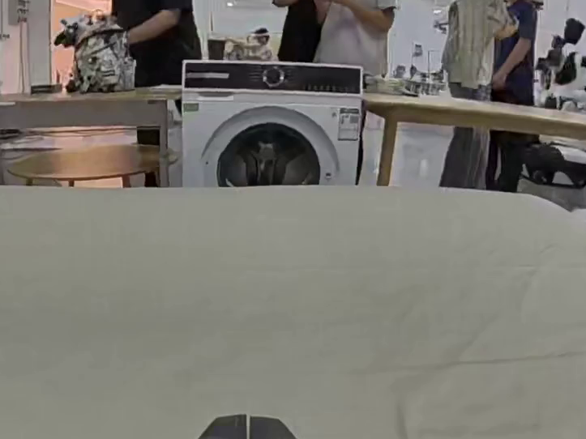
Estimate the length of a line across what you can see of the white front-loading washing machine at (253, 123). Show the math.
True span ≈ 58.1 cm
Edges: (181, 123), (360, 123)
Span in the image = 360 − 181 = 179 px
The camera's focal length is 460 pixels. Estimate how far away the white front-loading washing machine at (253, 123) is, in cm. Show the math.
Distance from the camera = focal length × true span ÷ span in the image = 460 × 58.1 ÷ 179 = 149.3 cm
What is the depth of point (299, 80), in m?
1.413
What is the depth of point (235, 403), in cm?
35.7
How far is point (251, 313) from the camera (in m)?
0.491
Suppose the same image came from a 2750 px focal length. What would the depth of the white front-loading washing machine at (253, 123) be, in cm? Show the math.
Distance from the camera = focal length × true span ÷ span in the image = 2750 × 58.1 ÷ 179 = 892.6 cm
